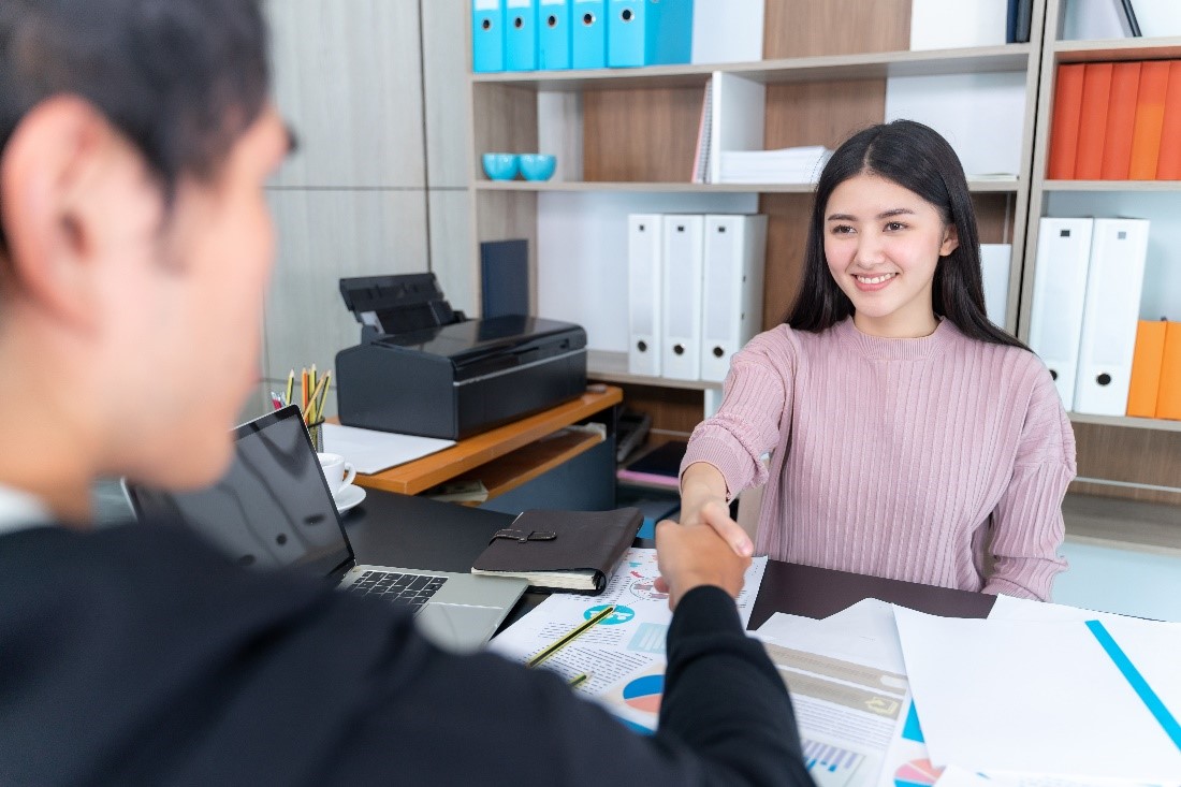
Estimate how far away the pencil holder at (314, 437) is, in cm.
180.4
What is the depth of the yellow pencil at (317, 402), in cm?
181.0
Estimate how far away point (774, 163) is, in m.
2.432
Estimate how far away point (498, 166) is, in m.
2.779
